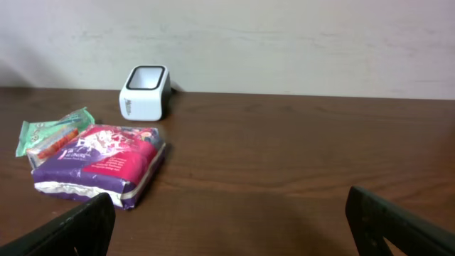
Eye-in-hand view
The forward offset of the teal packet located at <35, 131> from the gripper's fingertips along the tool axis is 11.1 in.
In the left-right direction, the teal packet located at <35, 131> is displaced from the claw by 13.0 in to the left.
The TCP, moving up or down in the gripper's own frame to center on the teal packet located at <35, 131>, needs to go 3.9 in down.
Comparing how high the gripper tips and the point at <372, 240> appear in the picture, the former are higher.
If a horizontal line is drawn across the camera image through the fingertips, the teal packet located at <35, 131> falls above it.
